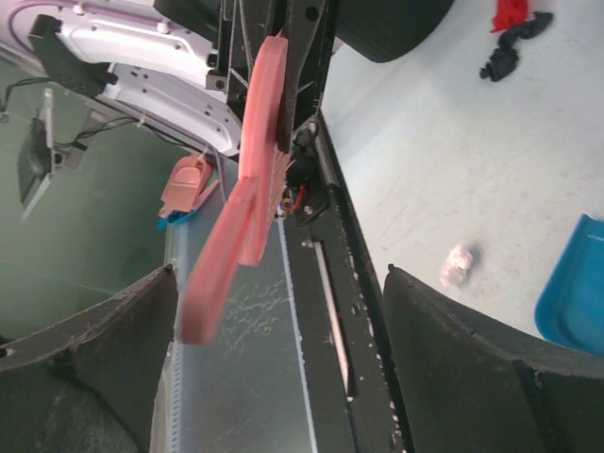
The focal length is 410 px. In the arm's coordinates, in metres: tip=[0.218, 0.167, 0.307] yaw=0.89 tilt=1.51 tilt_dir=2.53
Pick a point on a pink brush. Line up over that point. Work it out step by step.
Pink brush: pixel (238, 236)
Where the gripper would land: (280, 272)
Error right in the picture: about -0.004 m
Error up in the picture: about 0.011 m
Picture right, in the arm's axes = (cos(yaw), sin(yaw)) = (cos(0.89), sin(0.89)) = (0.629, 0.777)
Picture up, in the arm's axes = (-sin(yaw), cos(yaw)) = (-0.777, 0.629)
Move = error right * picture right + error up * picture up = -0.004 * (0.629, 0.777) + 0.011 * (-0.777, 0.629) = (-0.011, 0.004) m
New position = tip + move = (0.218, 0.167) + (-0.011, 0.004) = (0.207, 0.171) m
Distance to move = sqrt((-0.011)^2 + 0.004^2) = 0.012 m
Lined up before the move (within 0.02 m)? 0.012 < 0.02, so yes
